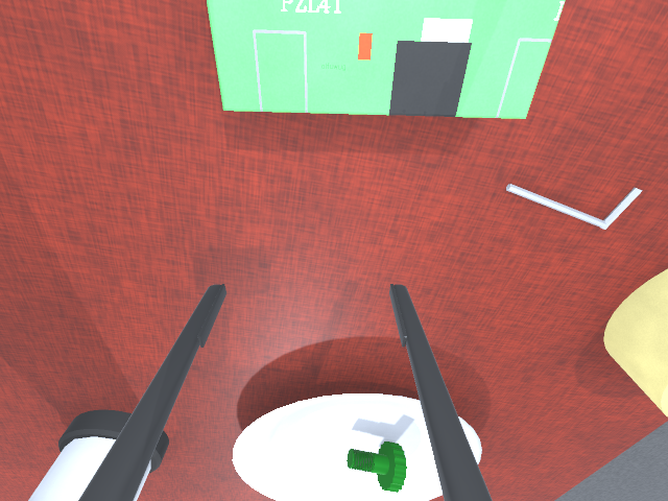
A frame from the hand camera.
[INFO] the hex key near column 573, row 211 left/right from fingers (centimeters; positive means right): 14
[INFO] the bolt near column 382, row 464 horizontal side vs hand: right
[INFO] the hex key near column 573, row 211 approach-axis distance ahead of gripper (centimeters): 5
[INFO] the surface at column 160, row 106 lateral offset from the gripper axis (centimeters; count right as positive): -7
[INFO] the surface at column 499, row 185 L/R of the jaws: right
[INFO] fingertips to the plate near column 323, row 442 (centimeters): 24
